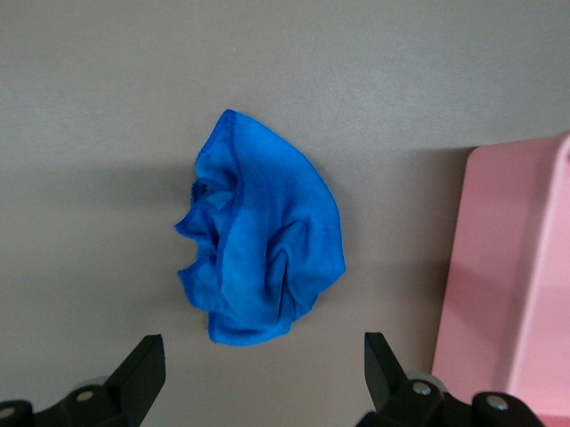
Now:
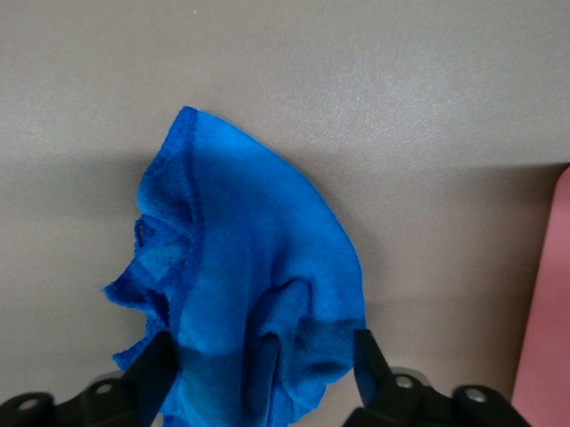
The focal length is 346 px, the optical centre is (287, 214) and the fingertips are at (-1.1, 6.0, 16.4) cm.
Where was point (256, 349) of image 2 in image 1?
[273, 260]
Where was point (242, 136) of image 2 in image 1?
[263, 128]
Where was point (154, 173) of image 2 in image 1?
[206, 151]
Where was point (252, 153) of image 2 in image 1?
[270, 139]
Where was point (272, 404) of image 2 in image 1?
[281, 298]
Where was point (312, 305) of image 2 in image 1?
[307, 237]
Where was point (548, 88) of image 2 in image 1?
[461, 98]
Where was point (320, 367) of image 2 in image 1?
[312, 280]
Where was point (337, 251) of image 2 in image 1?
[324, 201]
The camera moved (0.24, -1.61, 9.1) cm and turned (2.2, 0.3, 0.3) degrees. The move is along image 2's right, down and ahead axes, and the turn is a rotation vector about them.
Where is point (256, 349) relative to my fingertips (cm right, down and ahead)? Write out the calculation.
Same point in image 1: (273, 260)
Lens distortion: small
With the camera's turn undone = (273, 260) rotated by (-2.2, -0.3, -0.3) degrees = (271, 274)
Disparity in y = 274 - 349 = -75 px
Pixels from centre = 274 - 214 = 60 px
Depth = (focal length * move down - pixels from centre * move ahead) / disparity = (346 * (-1.61) - 60 * 9.1) / (-75) = (-557.06 - 546) / (-75) = -1103.06 / (-75) = 14.7 cm
Right of the camera = (x - centre x) * depth / focal length = (256 - 287) * 14.7 / 346 = -1.3 cm
Down from the camera = (y - centre y) * depth / focal length = (349 - 214) * 14.7 / 346 = 5.7 cm
From the fingertips = (right, down, depth) - fingertips = (-1.3, 5.7, 14.7) - (-1.1, 6.0, 16.4) = (-0.2, -0.3, -1.7) cm
Would closing now pinch that exact spot? yes
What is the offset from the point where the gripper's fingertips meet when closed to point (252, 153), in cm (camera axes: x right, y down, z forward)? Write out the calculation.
Same point in image 1: (270, 139)
Lens distortion: small
With the camera's turn undone = (270, 139) rotated by (-2.2, -0.3, -0.3) degrees = (268, 153)
Disparity in x = 268 - 252 = 16 px
Pixels from centre = 268 - 287 = -19 px
Depth = (focal length * move right - pixels from centre * move ahead) / disparity = (346 * 0.24 - (-19) * 9.1) / 16 = (83.04 - (-172.9)) / 16 = 255.94 / 16 = 16.0 cm
Right of the camera = (x - centre x) * depth / focal length = (252 - 287) * 16.0 / 346 = -1.6 cm
Down from the camera = (y - centre y) * depth / focal length = (153 - 214) * 16.0 / 346 = -2.8 cm
From the fingertips = (right, down, depth) - fingertips = (-1.6, -2.8, 16.0) - (-1.1, 6.0, 16.4) = (-0.5, -8.8, -0.4) cm
Would closing now pinch that exact spot? no
